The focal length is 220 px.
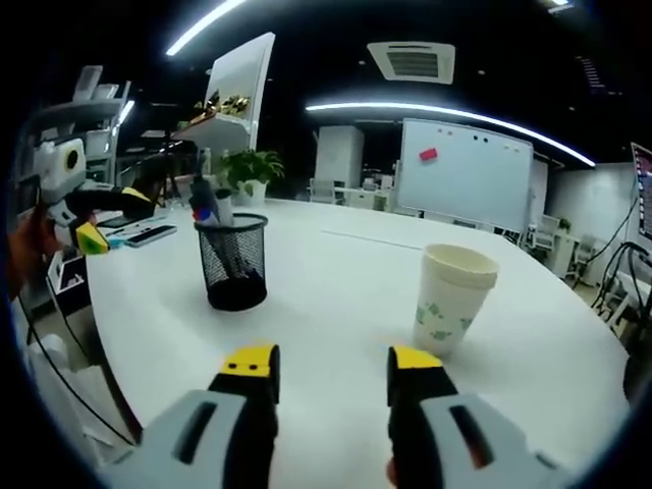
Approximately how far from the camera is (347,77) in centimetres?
274.5

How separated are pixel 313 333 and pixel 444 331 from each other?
125 millimetres

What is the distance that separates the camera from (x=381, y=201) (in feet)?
11.38

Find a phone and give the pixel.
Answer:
(150, 234)

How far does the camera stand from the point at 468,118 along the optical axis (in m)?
3.36

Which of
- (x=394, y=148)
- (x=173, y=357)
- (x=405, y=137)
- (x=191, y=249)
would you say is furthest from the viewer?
(x=394, y=148)

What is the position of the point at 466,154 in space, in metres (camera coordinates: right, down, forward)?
(0.789, -0.548, 1.038)

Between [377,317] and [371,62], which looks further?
[371,62]

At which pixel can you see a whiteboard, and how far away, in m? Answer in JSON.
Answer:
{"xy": [464, 175], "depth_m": 1.078}

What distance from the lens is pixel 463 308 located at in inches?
5.71

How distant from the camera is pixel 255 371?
75 millimetres

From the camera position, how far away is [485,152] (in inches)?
38.36

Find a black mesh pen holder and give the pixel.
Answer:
(231, 263)

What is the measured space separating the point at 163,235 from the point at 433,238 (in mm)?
809

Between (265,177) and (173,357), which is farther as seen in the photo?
(265,177)

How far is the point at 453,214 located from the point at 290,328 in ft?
4.14

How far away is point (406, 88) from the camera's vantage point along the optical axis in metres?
2.77

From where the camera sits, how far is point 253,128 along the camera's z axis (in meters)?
1.21

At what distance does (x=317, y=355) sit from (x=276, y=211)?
2.745ft

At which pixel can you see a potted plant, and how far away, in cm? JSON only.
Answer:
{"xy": [248, 167], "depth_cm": 92.7}

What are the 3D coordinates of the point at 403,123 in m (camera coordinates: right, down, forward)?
(0.437, -0.775, 1.164)
